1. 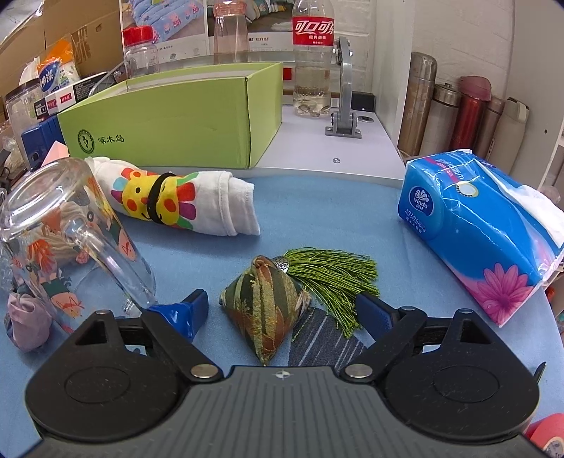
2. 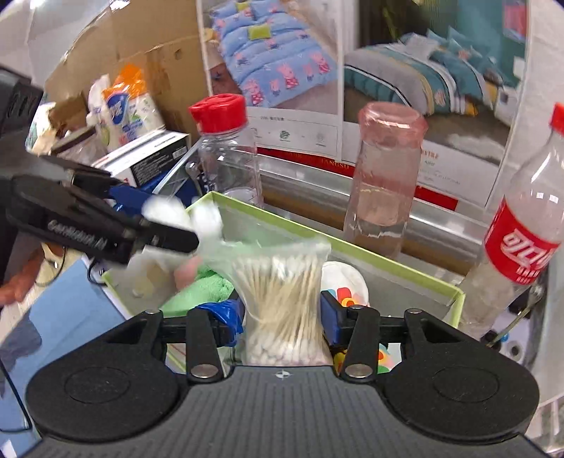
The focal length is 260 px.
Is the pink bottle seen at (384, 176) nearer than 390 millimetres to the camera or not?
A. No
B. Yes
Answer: B
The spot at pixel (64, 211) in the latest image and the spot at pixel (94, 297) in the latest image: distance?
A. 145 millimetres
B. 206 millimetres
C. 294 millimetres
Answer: C
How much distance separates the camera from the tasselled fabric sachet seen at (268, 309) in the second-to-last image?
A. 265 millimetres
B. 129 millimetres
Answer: B
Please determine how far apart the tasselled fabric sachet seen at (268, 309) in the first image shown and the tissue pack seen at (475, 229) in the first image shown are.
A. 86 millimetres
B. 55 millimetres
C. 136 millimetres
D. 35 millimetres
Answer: C
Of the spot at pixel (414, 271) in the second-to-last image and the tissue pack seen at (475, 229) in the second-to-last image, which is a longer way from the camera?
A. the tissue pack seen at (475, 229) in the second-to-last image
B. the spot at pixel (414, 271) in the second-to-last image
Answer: B
